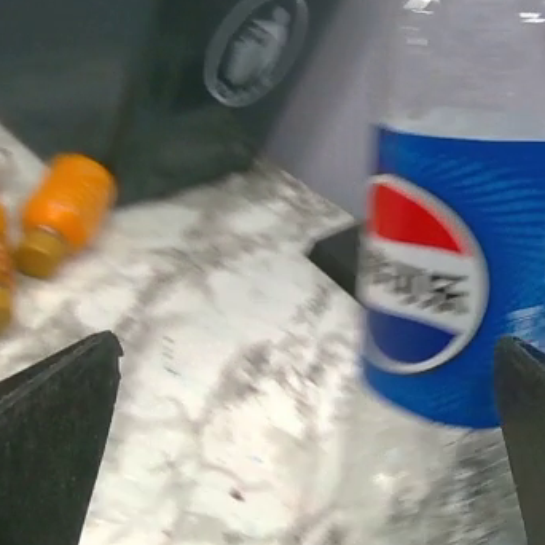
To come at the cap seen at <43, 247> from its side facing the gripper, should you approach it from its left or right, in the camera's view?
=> right
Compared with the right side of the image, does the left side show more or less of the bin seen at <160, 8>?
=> more
